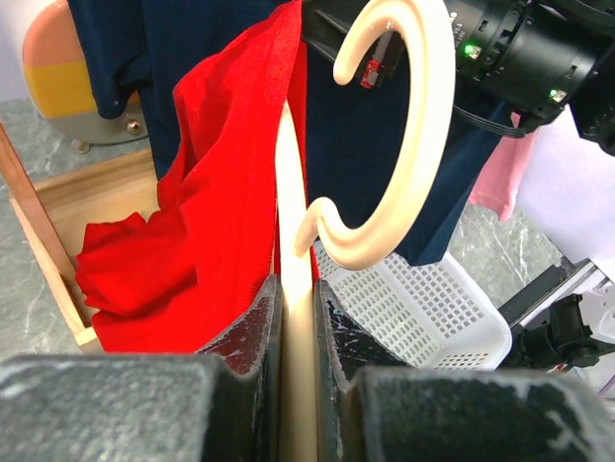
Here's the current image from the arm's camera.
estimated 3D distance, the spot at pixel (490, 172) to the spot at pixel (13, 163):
43 centimetres
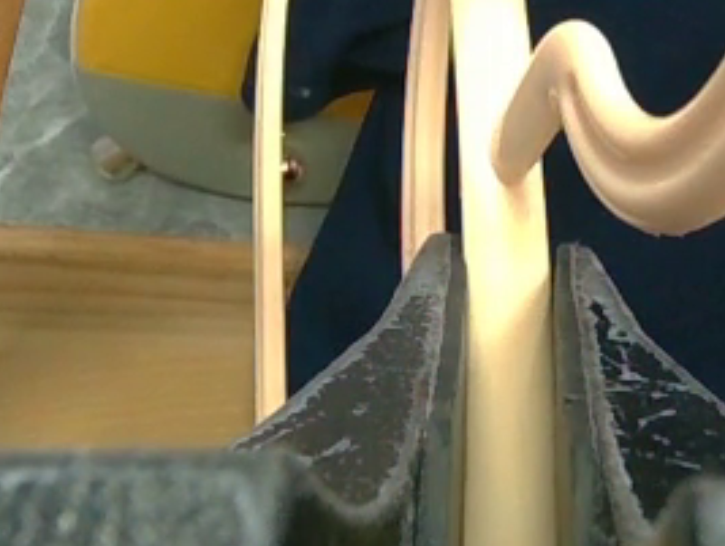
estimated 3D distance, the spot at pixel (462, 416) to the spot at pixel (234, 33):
40 centimetres
